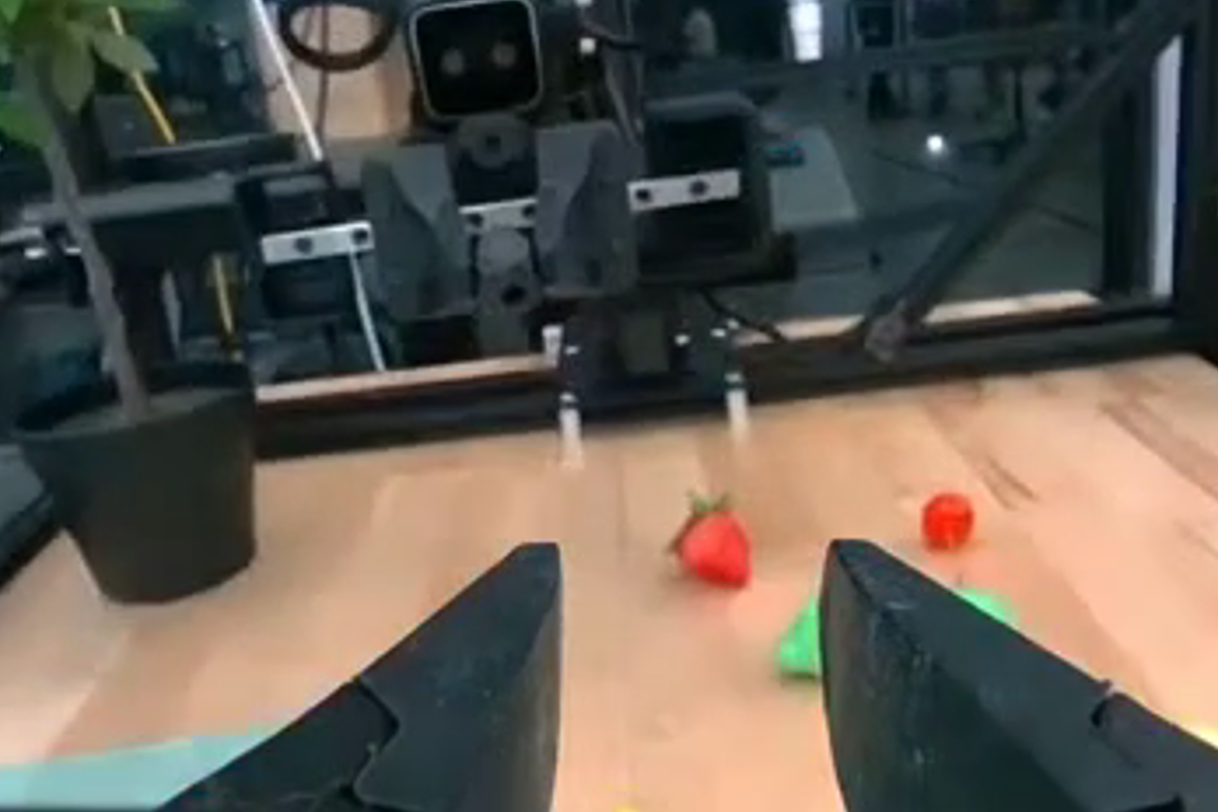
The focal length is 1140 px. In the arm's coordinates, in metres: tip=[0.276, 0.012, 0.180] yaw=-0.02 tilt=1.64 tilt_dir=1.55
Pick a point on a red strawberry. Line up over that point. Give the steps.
Red strawberry: at (712, 540)
Spot straight below the gripper: below the image
Offset right in the image ≈ 0.021 m
Offset up in the image ≈ 0.381 m
Image right, in the arm's axes = (cos(yaw), sin(yaw)) = (cos(-0.02), sin(-0.02)) = (1.000, -0.020)
Image up, in the arm's axes = (-sin(yaw), cos(yaw)) = (0.020, 1.000)
Move = offset right × image right + offset up × image up = 0.021 × (1.000, -0.020) + 0.381 × (0.020, 1.000) = (0.029, 0.381) m
Goal = tip + move = (0.276, 0.012) + (0.029, 0.381) = (0.305, 0.393) m
Length of the move = √(0.029² + 0.381²) = 0.382 m
Lined up before moving (within 0.02 m)? 0.382 ≥ 0.02, so no
